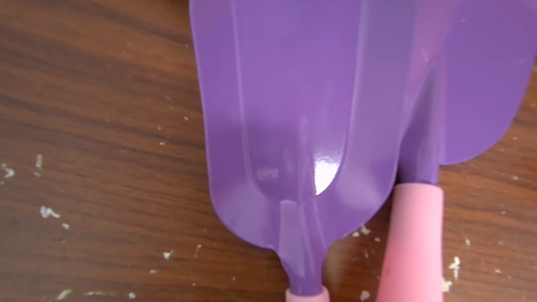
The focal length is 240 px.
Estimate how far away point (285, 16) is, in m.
0.079
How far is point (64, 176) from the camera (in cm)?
9.1
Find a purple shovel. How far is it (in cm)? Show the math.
Pixel: (303, 43)
Edges: (208, 175), (394, 177)
Size in pixels = √((394 − 208)² + (177 − 175)²) = 186 px
Actual size ≈ 6.8 cm
Depth = focal length × actual size ÷ size in pixels = 240 × 6.8 ÷ 186 = 8.8 cm
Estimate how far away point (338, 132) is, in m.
0.092
